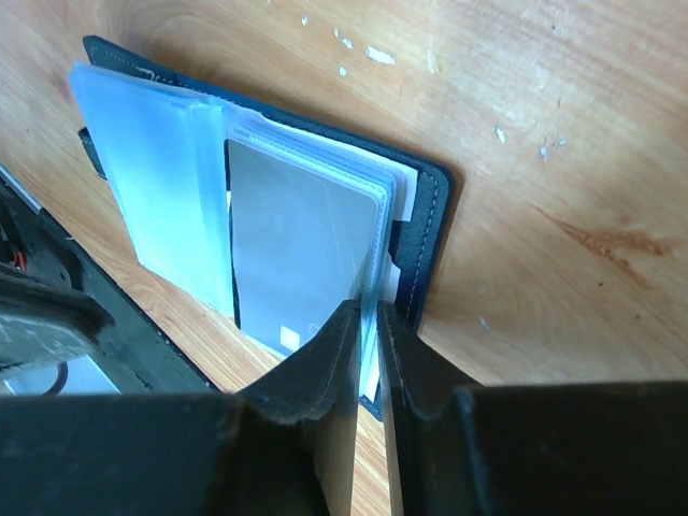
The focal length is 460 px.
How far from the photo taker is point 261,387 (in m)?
0.081

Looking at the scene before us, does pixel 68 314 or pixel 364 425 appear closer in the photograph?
pixel 68 314

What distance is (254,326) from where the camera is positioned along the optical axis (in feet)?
0.620

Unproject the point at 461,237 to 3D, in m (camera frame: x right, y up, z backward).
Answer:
(0.032, 0.006, -0.124)

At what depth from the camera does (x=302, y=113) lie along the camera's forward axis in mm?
144

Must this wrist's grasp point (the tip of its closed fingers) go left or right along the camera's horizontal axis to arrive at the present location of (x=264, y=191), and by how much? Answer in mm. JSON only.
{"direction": "left", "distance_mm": 30}

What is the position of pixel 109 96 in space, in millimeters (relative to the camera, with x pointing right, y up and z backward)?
(-82, 57, -167)

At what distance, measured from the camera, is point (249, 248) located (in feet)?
0.553

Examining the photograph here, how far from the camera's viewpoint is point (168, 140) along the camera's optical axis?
16.6cm

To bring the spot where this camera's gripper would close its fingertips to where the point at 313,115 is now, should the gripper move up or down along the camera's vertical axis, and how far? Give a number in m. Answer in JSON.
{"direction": "up", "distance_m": 0.061}

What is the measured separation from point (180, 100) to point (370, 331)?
0.099m

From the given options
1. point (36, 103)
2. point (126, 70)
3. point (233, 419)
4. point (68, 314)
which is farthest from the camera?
point (36, 103)

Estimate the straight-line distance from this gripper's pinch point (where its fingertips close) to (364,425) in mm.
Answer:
67

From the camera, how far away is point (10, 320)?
0.122 metres

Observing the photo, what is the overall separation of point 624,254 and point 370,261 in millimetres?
67

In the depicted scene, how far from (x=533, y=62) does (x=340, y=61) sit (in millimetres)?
54

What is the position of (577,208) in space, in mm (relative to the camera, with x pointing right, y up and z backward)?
(53, 11, -101)

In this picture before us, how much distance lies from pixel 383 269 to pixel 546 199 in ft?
0.170

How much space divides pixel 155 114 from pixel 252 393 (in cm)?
12.1

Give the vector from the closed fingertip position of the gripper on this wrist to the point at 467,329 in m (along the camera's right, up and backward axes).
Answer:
(0.033, -0.004, 0.013)

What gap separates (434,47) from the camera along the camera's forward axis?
0.355ft

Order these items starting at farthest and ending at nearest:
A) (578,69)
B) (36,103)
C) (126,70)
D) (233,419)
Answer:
(36,103), (126,70), (578,69), (233,419)

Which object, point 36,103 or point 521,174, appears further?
point 36,103

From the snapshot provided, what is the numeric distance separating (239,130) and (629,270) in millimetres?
118

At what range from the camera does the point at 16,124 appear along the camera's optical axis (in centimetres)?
30.2

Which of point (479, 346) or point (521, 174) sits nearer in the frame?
point (521, 174)

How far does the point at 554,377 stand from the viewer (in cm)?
12.3
